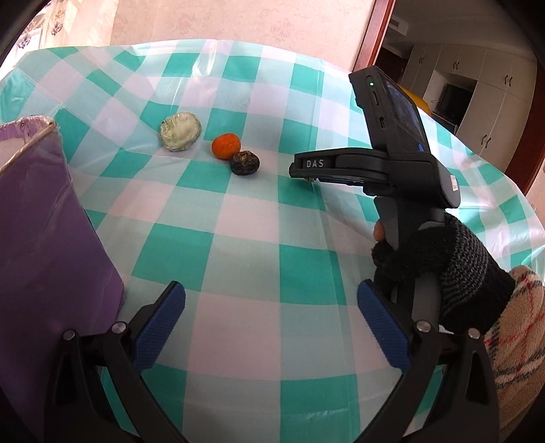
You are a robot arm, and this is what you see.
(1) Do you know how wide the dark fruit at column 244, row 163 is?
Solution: Approximately 3.6 cm.
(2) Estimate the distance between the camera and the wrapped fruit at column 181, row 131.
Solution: Approximately 24.2 cm.
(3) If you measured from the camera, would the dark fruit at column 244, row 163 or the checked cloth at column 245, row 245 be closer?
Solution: The checked cloth.
